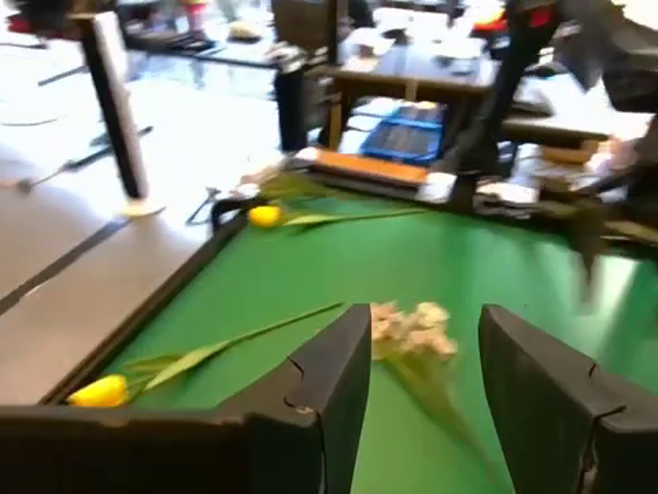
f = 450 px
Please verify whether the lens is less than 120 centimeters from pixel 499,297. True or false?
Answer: True.
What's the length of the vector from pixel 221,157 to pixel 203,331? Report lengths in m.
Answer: 2.451 meters.
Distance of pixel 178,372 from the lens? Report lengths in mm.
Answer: 533 millimeters.
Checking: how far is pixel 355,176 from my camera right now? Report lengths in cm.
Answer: 94.8 centimeters.
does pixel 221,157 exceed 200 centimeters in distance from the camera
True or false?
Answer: True.
